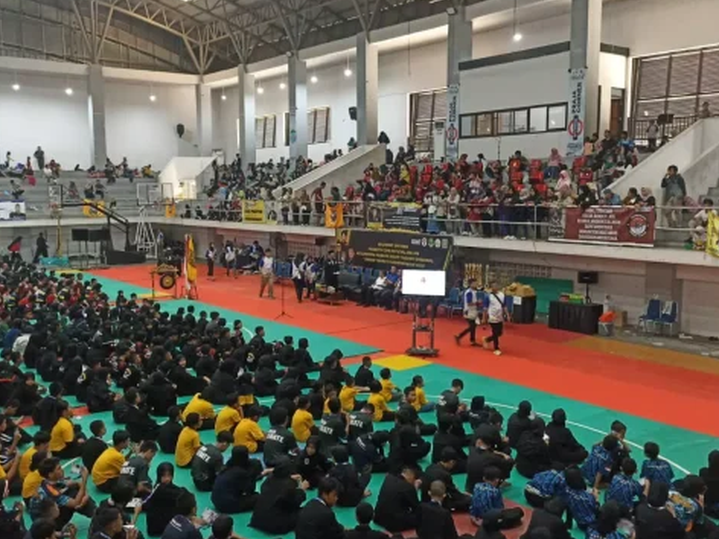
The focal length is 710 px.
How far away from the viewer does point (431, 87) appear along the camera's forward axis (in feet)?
130

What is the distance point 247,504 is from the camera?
9337 millimetres

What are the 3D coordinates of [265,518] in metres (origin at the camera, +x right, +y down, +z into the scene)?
(-1.15, 3.06, 8.74)

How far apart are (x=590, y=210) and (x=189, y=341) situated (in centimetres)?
1144

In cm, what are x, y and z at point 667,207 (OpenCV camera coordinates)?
(768, -154, 1790)

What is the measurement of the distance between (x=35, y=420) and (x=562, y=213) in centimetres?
1517

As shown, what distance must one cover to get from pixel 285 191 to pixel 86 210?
12773mm

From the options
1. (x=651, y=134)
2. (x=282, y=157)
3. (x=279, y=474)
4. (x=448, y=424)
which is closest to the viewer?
(x=279, y=474)

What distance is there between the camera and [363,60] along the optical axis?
38416 mm

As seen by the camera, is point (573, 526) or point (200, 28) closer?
point (573, 526)

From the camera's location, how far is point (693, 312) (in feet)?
68.1

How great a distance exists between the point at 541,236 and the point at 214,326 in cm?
1030

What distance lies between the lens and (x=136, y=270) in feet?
123

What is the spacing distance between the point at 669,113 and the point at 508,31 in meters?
9.52

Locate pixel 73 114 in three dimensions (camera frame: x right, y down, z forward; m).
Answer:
(-19.93, -10.79, 49.10)

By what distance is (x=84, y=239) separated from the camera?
3887 centimetres

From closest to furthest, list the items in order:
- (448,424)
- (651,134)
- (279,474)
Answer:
(279,474) < (448,424) < (651,134)

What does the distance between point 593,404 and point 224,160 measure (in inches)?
1648

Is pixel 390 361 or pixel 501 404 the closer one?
pixel 501 404

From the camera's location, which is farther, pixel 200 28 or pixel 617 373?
pixel 200 28

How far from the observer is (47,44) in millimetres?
47682

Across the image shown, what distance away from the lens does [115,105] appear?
50.7 m

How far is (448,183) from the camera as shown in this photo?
2727 centimetres
